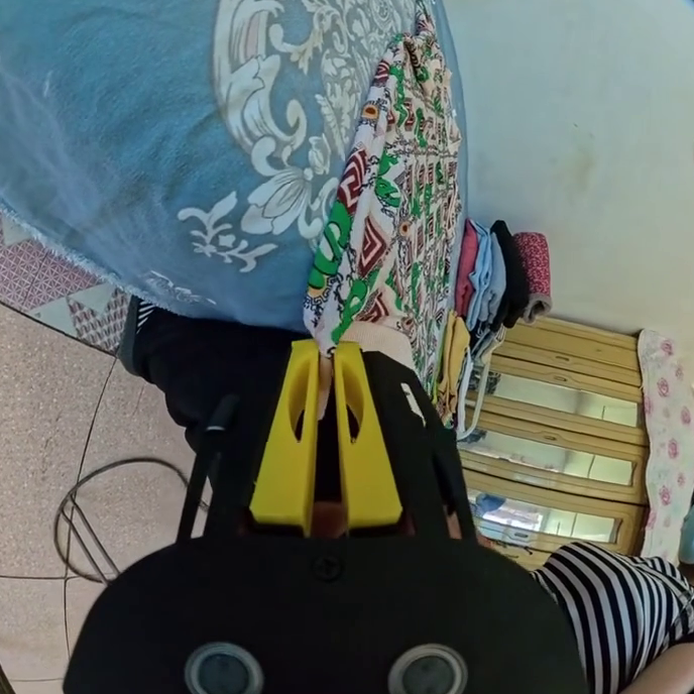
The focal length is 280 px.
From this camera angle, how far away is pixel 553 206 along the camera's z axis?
92.0cm

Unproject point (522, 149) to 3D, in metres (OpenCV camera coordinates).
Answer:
(0.635, -0.700, 0.763)

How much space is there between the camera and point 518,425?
145.6cm

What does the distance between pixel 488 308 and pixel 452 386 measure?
0.427 m

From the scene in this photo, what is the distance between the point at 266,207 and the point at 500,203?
127.0cm

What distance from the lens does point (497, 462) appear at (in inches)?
56.29

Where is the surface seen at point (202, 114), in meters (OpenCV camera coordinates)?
(-0.049, -0.083, 0.072)

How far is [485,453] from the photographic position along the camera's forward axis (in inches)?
58.64

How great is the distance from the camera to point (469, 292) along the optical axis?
1015 mm

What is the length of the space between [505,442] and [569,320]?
91.4cm

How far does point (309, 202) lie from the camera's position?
0.423ft

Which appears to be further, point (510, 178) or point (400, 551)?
point (510, 178)

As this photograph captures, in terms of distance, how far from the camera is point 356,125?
15.3 centimetres

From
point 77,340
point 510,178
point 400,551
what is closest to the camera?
point 400,551

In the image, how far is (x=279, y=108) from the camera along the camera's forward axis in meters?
0.091

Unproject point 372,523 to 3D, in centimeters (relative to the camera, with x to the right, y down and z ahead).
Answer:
(0.7, 4.2, 6.0)

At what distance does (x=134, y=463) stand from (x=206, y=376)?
1.651ft

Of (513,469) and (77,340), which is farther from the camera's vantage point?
(513,469)

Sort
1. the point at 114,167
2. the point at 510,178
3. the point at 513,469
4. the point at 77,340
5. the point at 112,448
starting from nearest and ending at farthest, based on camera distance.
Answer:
the point at 114,167
the point at 77,340
the point at 112,448
the point at 510,178
the point at 513,469

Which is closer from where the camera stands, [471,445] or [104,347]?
[104,347]

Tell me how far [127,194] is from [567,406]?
196.7 cm

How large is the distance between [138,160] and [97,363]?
1.779ft

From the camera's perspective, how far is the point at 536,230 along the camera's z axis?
107.8 centimetres
